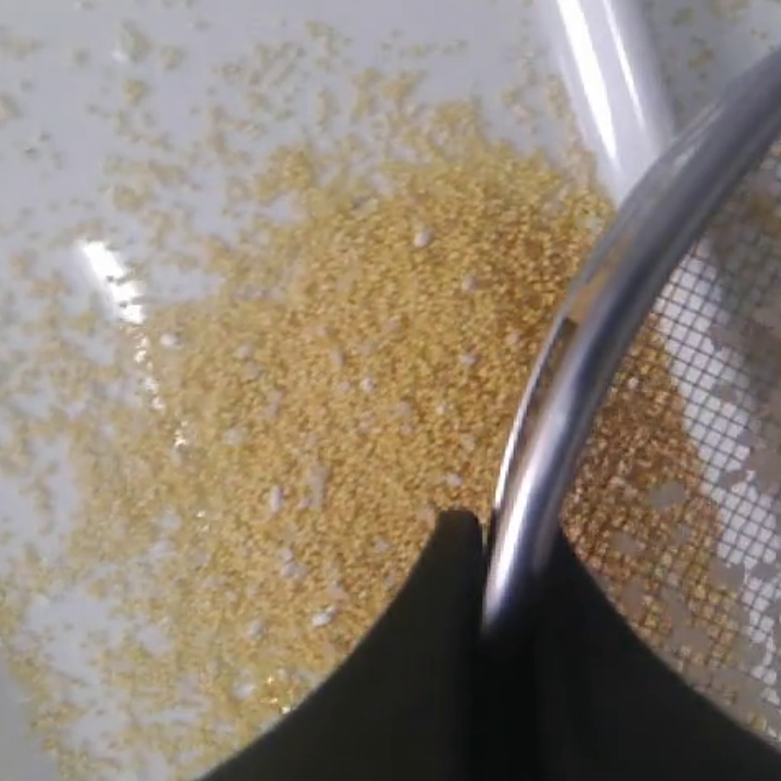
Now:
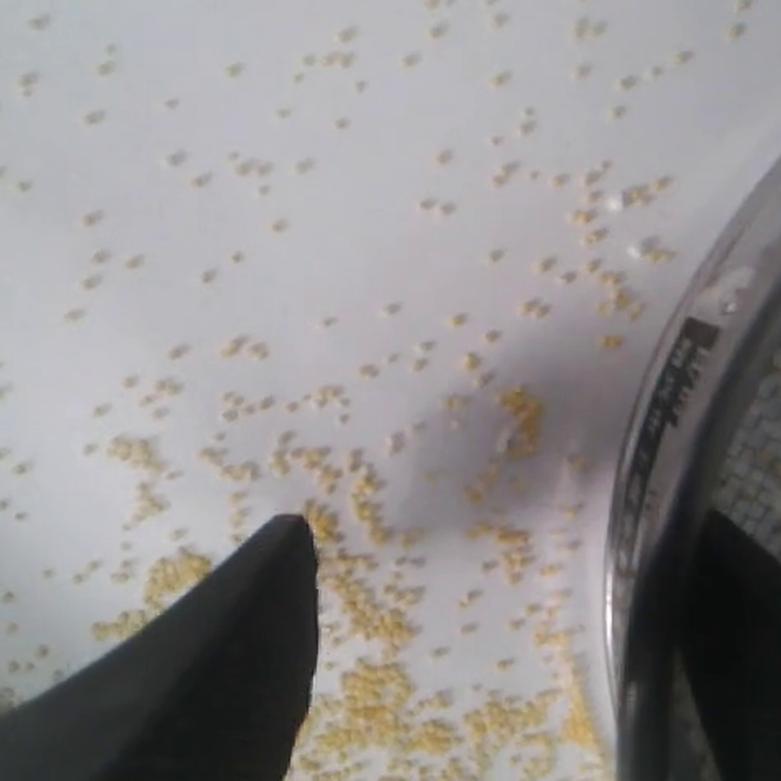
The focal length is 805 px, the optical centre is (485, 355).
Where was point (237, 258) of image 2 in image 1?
out of view
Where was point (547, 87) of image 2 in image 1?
out of view
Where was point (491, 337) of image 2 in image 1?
out of view
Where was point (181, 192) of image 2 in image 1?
out of view
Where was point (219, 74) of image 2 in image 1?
out of view
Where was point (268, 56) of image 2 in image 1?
out of view
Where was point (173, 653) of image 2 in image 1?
on the gripper
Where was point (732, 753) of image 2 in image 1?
on the gripper
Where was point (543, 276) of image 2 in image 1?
out of view
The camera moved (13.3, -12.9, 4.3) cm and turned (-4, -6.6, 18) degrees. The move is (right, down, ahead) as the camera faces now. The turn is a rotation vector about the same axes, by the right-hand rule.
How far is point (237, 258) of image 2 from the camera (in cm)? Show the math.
Same point in image 1: out of view, so can't triangulate
Depth ≈ 12.6 cm
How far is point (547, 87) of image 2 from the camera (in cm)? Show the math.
Same point in image 1: out of view, so can't triangulate
Depth ≈ 12.4 cm
